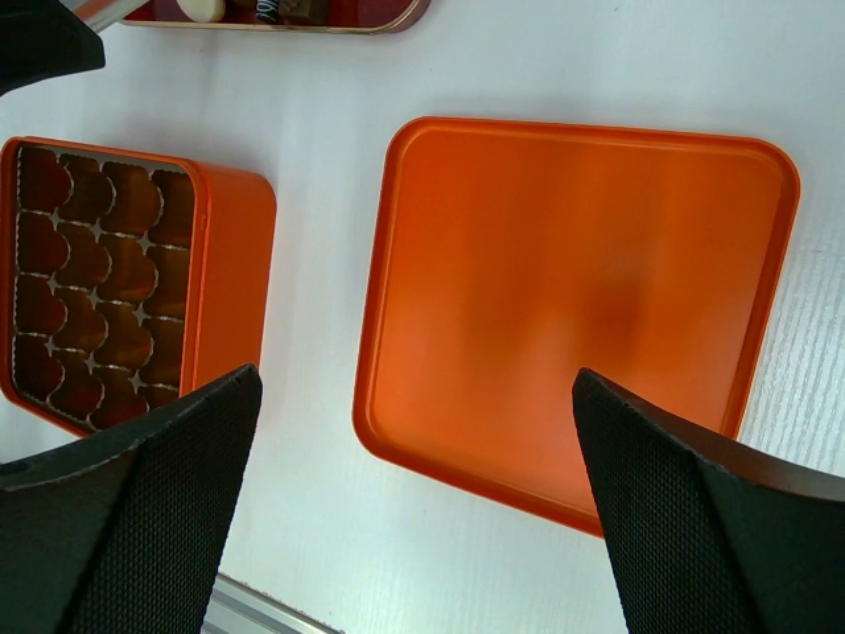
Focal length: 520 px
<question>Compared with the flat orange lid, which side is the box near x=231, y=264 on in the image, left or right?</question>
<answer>left</answer>
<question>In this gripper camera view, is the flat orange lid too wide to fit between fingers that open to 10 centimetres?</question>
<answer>yes</answer>
